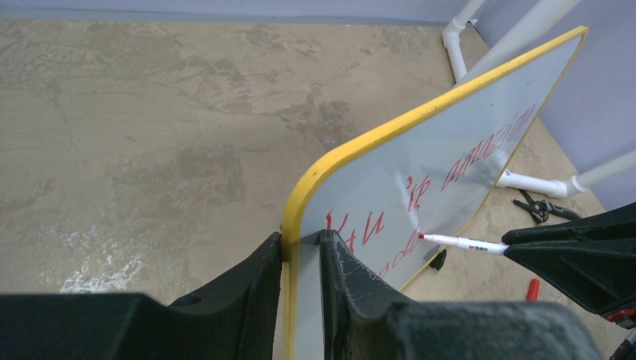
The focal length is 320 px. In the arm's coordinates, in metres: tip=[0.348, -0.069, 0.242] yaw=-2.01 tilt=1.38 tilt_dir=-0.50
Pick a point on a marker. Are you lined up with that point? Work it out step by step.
Marker: pixel (462, 243)
Going straight down, the gripper lands at: (305, 235)
Offset right in the picture ≈ 0.168 m
Offset up in the picture ≈ 0.045 m (measured parallel to the ground, though from here the point appears below the landing spot)
Picture right, in the arm's axes = (cos(yaw), sin(yaw)) = (cos(-2.01), sin(-2.01)) = (-0.425, -0.905)
Picture up, in the arm's axes = (-sin(yaw), cos(yaw)) = (0.905, -0.425)
Move = offset right * picture right + offset up * picture up = 0.168 * (-0.425, -0.905) + 0.045 * (0.905, -0.425) = (-0.031, -0.171) m
Goal = tip + move = (0.348, -0.069) + (-0.031, -0.171) = (0.317, -0.240) m
Distance to move = sqrt((-0.031)^2 + (-0.171)^2) = 0.174 m
Lined up (within 0.02 m)? 0.174 >= 0.02, so no
